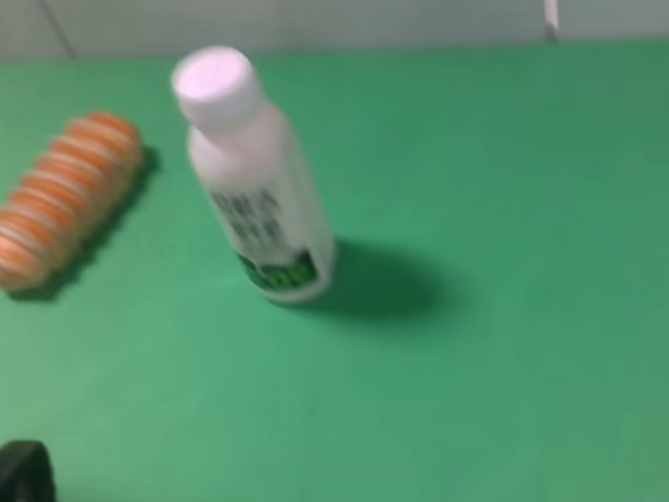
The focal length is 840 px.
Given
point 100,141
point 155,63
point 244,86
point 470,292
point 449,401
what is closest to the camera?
point 244,86

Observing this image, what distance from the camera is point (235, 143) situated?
40.7 cm

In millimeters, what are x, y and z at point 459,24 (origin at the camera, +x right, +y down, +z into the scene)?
(92, -167, 619)

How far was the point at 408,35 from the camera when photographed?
24.97 inches

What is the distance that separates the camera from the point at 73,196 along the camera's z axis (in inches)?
21.66

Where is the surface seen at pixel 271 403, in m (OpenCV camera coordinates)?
(-0.034, 0.083, 0.453)

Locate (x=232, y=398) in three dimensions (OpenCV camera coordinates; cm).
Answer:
(-5.6, 8.1, 46.1)

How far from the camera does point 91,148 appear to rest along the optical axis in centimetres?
56.9

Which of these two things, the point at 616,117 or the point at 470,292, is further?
the point at 616,117

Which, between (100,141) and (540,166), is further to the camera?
(100,141)

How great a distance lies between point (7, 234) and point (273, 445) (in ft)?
0.744

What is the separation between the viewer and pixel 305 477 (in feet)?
1.381

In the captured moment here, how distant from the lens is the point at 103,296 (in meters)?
0.533

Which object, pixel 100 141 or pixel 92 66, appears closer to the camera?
pixel 100 141

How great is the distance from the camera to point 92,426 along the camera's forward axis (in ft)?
1.546

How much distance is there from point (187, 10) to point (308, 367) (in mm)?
330

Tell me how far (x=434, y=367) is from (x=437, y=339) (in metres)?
0.018

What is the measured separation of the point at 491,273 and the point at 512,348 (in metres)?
0.053

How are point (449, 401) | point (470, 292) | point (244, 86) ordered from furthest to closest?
point (470, 292) → point (449, 401) → point (244, 86)

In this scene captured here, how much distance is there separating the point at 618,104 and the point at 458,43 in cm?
13.7

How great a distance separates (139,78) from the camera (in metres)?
0.685

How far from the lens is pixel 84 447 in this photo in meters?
0.464

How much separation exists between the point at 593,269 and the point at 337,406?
0.532 ft
